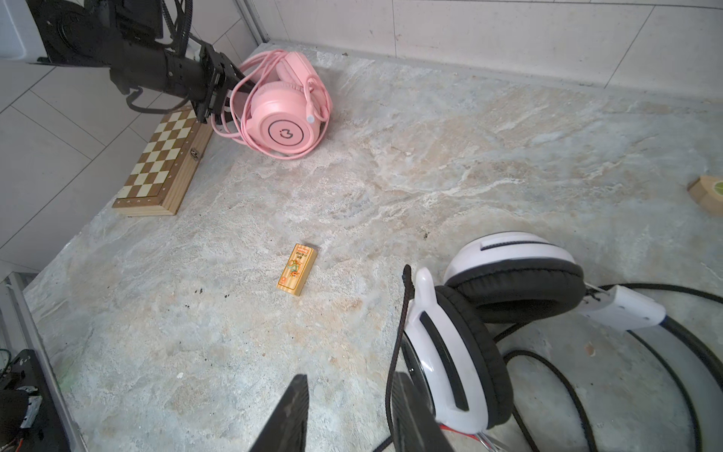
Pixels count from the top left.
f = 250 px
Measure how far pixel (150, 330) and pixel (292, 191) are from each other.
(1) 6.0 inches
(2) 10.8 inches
(2) 10.8 inches
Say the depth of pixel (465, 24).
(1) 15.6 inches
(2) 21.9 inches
(1) 15.6 inches
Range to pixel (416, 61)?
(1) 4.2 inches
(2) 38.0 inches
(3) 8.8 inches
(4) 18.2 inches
(4) 18.2 inches
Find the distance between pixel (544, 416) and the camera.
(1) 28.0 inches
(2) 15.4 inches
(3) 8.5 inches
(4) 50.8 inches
(3) 8.5 inches
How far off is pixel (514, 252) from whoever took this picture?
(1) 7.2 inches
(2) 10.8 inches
(1) 7.2 inches
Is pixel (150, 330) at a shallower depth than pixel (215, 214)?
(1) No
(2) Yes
(2) Yes
